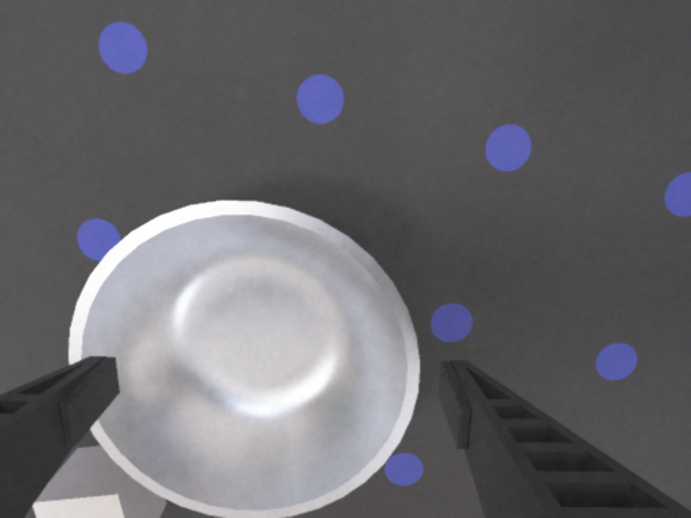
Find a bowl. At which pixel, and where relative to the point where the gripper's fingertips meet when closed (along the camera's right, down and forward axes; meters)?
(249, 359), offset (-0.012, 0.001, 0.025)

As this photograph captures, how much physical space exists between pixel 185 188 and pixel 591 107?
4.45 inches

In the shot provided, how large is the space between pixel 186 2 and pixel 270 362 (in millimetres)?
101

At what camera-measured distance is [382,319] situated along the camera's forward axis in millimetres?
128

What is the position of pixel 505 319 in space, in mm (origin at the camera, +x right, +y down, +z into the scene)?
(48, 18, 148)

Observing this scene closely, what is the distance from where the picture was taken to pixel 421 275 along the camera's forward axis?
5.70 inches

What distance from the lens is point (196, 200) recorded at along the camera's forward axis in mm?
139

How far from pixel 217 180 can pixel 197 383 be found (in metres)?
0.061

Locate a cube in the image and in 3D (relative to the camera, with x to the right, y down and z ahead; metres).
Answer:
(96, 490), at (-0.070, 0.065, 0.138)

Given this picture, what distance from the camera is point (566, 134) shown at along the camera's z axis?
0.134 m

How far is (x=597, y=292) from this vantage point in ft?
0.479

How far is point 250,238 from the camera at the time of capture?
0.131 meters

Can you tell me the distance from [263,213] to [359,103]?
0.145 feet

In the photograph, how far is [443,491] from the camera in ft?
0.538

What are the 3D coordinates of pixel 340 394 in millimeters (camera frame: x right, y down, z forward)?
(-1, 40, 145)

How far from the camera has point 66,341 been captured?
0.492 ft
